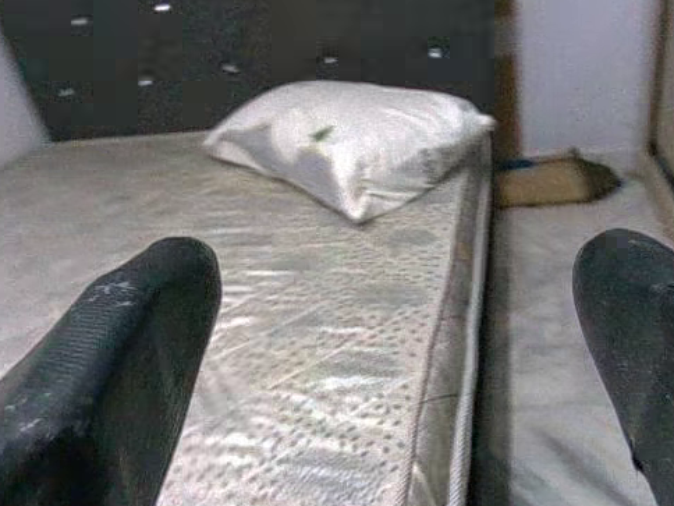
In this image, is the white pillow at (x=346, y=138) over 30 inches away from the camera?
Yep
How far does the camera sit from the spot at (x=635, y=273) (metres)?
0.08 metres
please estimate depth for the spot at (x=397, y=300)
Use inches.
31 inches
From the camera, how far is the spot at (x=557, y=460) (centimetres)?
92 centimetres
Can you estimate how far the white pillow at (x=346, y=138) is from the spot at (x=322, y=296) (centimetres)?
32 centimetres
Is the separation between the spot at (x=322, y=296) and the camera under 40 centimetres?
Nope
